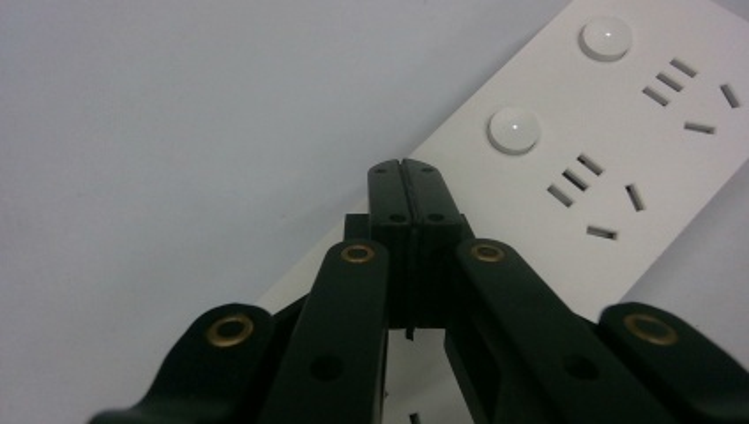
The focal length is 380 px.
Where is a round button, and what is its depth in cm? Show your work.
Location: (606, 32)
Opposite edges: (580, 39), (631, 39)
Size in the image = 631 − 580 = 51 px
True size ≈ 1.5 cm
Depth = focal length × true size / size in the image = 380 × 1.5 / 51 = 11.2 cm
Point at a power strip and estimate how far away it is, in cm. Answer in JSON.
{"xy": [590, 147], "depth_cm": 10.7}
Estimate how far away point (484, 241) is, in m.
0.079
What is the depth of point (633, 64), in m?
0.113
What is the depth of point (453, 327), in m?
0.080
